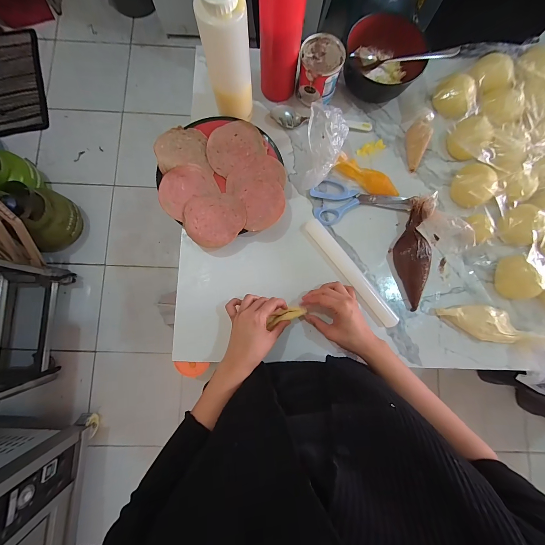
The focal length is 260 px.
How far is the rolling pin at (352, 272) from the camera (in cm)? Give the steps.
Edge pixels: (308, 220), (395, 326)
Actual size ~ 24.0 cm
Size in the image = sqrt((395 - 308)**2 + (326 - 220)**2) = 137 px
Distance = focal length * actual size / size in the image = 260 * 24.0 / 137 = 45.5 cm
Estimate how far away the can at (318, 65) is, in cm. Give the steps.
Edge pixels: (316, 33), (310, 105)
Actual size ~ 12.8 cm
Size in the image = sqrt((316 - 310)**2 + (105 - 33)**2) = 72 px
Distance = focal length * actual size / size in the image = 260 * 12.8 / 72 = 46.2 cm
